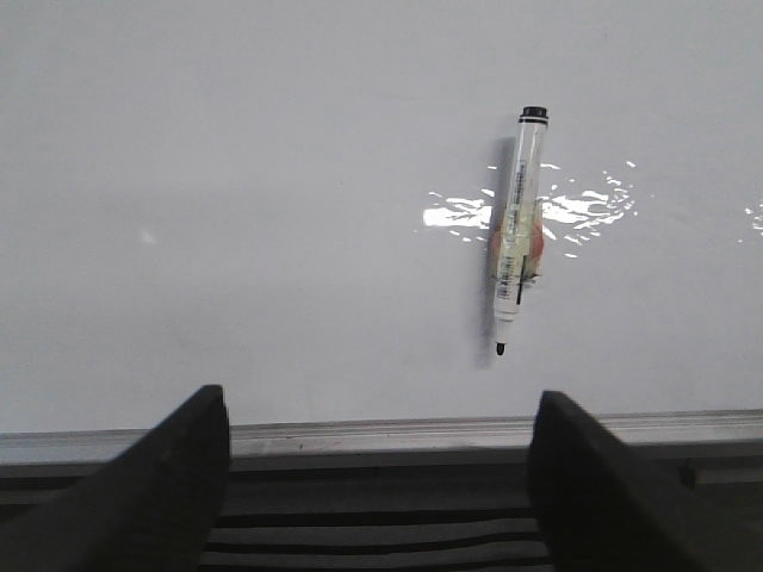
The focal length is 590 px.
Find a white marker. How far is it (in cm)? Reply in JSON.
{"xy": [533, 119], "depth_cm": 31.0}
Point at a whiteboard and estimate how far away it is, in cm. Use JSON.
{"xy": [250, 187], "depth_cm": 33.9}
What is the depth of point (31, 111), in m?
0.332
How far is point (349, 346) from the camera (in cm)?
35.0
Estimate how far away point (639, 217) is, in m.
0.345
